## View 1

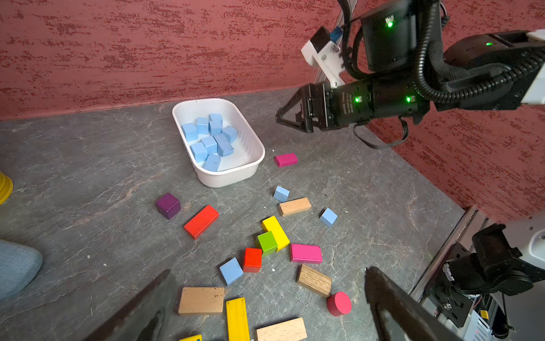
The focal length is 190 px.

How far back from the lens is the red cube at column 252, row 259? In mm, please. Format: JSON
{"value_mm": 324}
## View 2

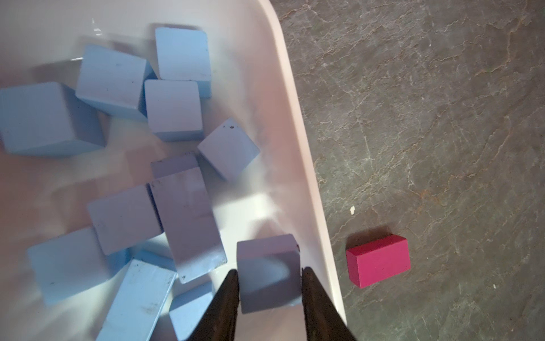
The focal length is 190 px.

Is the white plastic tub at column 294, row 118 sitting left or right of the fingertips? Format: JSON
{"value": "right"}
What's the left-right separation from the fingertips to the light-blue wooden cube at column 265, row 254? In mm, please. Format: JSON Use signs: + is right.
{"right_mm": -2}
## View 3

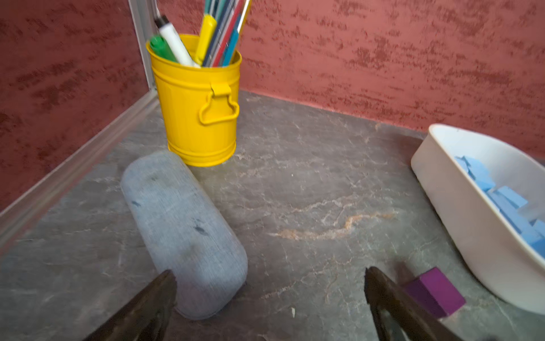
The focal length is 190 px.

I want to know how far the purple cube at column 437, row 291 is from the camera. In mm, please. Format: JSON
{"value_mm": 163}
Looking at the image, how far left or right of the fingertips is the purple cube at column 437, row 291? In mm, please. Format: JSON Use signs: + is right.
{"right_mm": 143}
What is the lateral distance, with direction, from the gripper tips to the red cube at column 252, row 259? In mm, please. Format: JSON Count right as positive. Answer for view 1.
{"right_mm": -30}
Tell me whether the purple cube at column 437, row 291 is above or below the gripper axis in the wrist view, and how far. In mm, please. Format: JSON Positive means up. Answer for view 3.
{"up_mm": -73}
